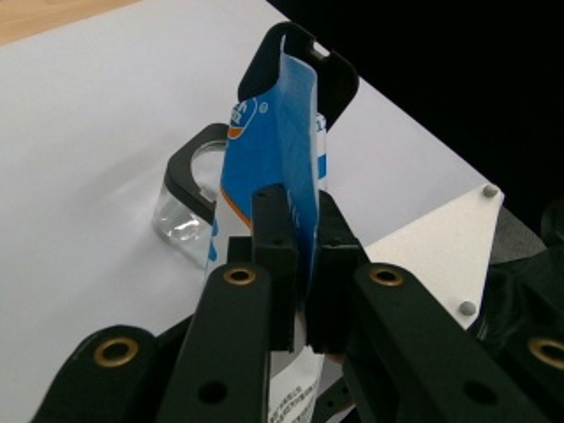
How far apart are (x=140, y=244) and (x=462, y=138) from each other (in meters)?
0.77

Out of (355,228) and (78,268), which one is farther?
(355,228)

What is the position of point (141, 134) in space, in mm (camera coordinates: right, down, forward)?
(-133, -73, 353)

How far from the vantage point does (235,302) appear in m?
0.07

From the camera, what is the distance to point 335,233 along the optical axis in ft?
0.28

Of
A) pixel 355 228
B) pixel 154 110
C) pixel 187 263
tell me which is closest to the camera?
pixel 187 263

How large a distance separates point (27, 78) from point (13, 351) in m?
0.25

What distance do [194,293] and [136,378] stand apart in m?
0.26

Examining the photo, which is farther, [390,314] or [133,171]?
[133,171]

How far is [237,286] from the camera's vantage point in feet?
0.23

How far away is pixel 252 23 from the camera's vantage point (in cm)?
52.0

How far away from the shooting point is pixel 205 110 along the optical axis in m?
0.40

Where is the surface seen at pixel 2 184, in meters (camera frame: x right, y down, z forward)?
(-0.215, -0.021, 0.276)

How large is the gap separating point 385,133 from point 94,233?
376mm

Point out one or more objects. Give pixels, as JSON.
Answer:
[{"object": "small clear container", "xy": [180, 207]}]

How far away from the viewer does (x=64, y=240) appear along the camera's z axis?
0.28 m

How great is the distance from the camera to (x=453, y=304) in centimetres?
15.6

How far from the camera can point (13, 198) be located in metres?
0.28
